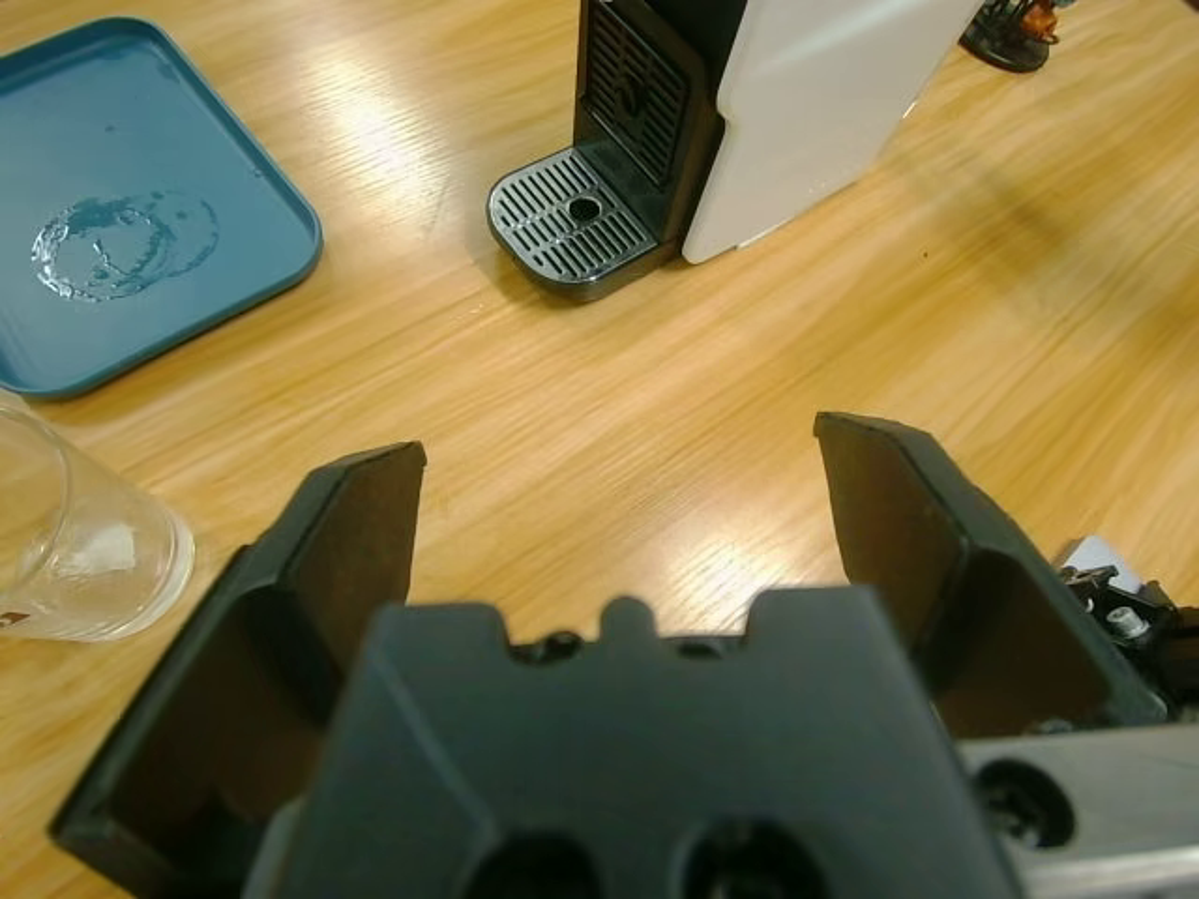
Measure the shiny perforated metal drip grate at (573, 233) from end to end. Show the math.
Actual size ≈ 8.1 cm
Edge pixels: (517, 170), (608, 272)
Apparent size = √((608 - 517)² + (272 - 170)²) = 137 px
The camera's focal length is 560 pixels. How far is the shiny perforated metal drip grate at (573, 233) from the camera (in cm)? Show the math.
Depth = focal length × actual size / apparent size = 560 × 8.1 / 137 = 33.1 cm
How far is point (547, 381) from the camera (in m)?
0.306
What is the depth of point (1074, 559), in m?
0.317
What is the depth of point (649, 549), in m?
0.284
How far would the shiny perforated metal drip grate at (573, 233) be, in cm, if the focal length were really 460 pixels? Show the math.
Depth = focal length × actual size / apparent size = 460 × 8.1 / 137 = 27.2 cm
